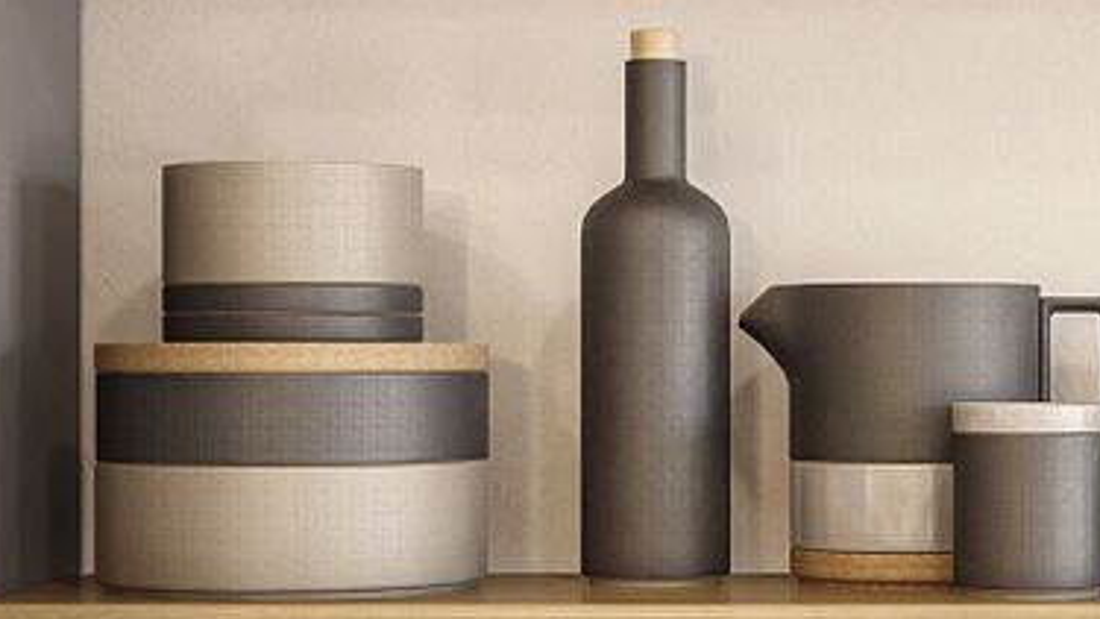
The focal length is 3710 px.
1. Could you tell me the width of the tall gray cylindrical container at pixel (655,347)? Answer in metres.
Roughly 0.082 metres
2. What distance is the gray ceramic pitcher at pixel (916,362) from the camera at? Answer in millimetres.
Roughly 2087 millimetres
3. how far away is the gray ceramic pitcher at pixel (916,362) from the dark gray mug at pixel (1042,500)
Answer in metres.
Roughly 0.116 metres
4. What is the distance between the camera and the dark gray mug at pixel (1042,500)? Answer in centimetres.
Roughly 203.8 centimetres
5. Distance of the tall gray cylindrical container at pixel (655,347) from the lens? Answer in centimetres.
Roughly 212.5 centimetres
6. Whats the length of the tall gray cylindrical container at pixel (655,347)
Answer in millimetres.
Roughly 311 millimetres
